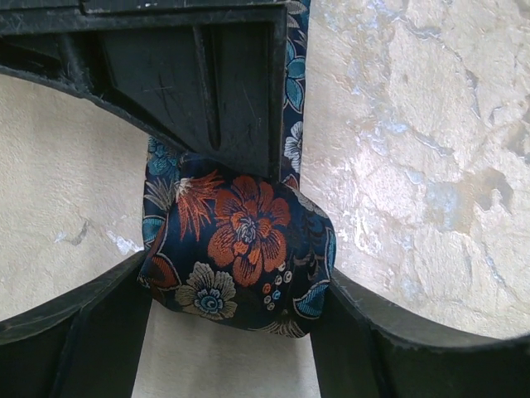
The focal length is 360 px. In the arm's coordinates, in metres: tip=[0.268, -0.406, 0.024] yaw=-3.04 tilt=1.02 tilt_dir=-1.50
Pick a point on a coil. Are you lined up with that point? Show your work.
Coil: pixel (242, 245)
Going straight down, the gripper lands at: (227, 259)
Gap right in the picture ≈ 0.003 m
Gap up in the picture ≈ 0.004 m
Picture right, in the arm's axes = (cos(yaw), sin(yaw)) = (cos(-3.04), sin(-3.04)) = (-0.995, -0.101)
Picture up, in the arm's axes = (-sin(yaw), cos(yaw)) = (0.101, -0.995)
Move = gap right × picture right + gap up × picture up = 0.003 × (-0.995, -0.101) + 0.004 × (0.101, -0.995) = (-0.003, -0.004) m
Goal = tip + move = (0.268, -0.406) + (-0.003, -0.004) = (0.265, -0.410) m
Distance to move = √((-0.003)² + (-0.004)²) = 0.005 m
Lined up (within 0.02 m)? 0.005 < 0.02, so yes
